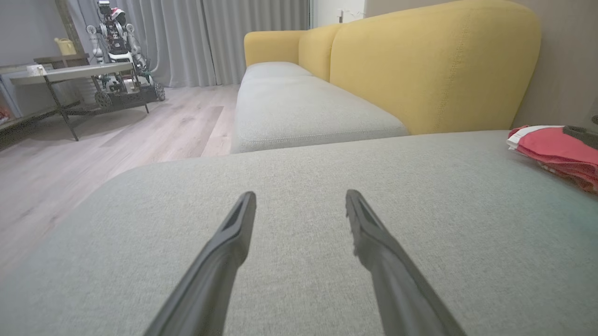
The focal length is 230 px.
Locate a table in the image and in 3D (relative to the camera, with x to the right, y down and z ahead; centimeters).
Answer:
[70,72], at (-157.6, -73.3, 148.1)

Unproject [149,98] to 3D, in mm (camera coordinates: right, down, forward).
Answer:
(-1680, -897, 2504)

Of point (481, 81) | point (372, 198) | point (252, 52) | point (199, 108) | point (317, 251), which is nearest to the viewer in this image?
point (317, 251)

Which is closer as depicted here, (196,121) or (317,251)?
(317,251)

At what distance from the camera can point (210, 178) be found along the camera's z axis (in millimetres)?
375

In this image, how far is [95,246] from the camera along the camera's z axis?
10.22 inches

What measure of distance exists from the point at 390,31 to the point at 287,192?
869 millimetres

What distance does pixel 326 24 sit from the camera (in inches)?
98.07

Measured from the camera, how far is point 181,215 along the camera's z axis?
11.58 inches

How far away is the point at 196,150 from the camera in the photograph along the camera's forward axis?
55.10 inches

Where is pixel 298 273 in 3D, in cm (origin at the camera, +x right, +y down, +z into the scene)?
(-0.1, 9.2, 21.9)

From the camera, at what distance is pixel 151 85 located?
254.3cm

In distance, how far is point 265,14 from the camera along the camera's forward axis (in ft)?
10.46

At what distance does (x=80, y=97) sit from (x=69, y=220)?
3322 mm

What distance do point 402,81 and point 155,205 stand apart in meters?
0.82

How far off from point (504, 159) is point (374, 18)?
981mm

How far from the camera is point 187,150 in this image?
4.610ft

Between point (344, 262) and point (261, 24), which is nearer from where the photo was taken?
point (344, 262)
